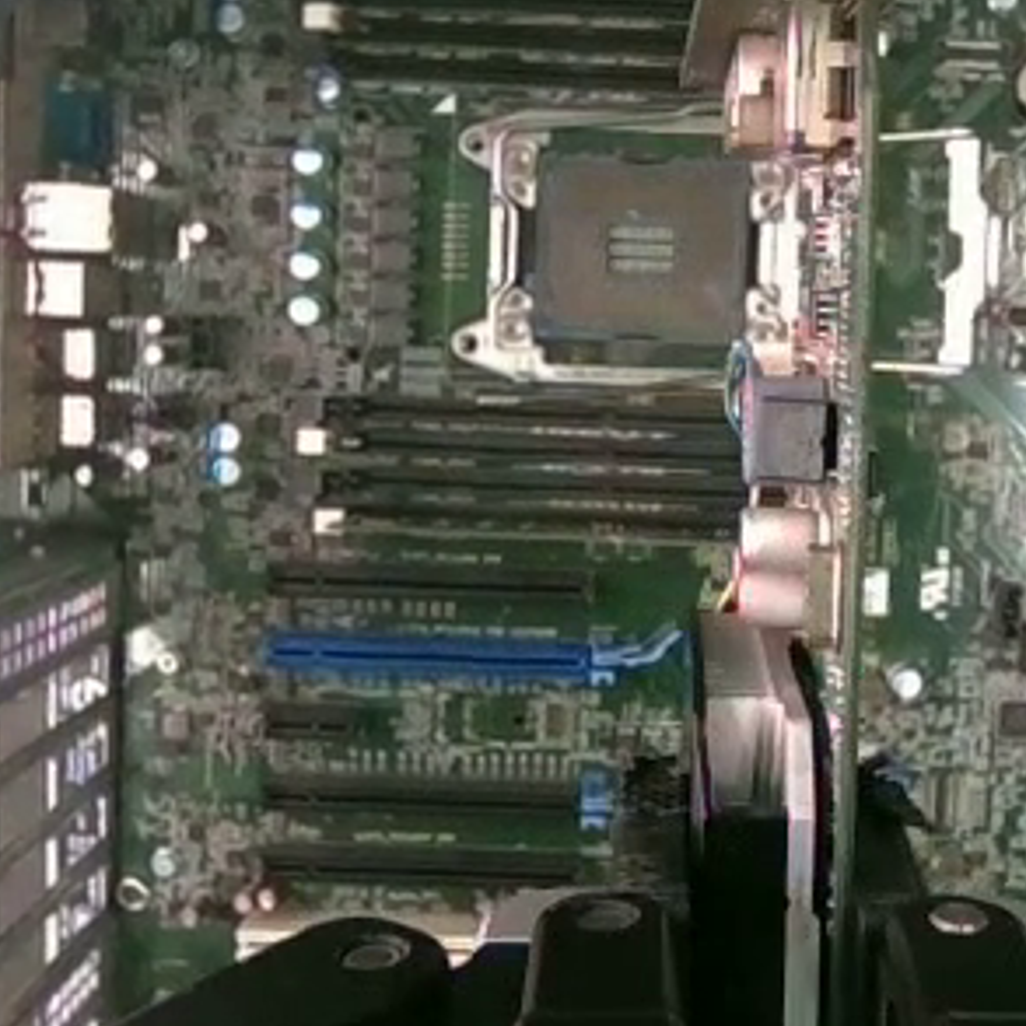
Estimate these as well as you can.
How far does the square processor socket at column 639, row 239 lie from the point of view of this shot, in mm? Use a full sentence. From the lens, the square processor socket at column 639, row 239 is about 384 mm away.
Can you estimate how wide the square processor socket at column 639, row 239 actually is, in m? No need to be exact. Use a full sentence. The square processor socket at column 639, row 239 has a width of 0.06 m.
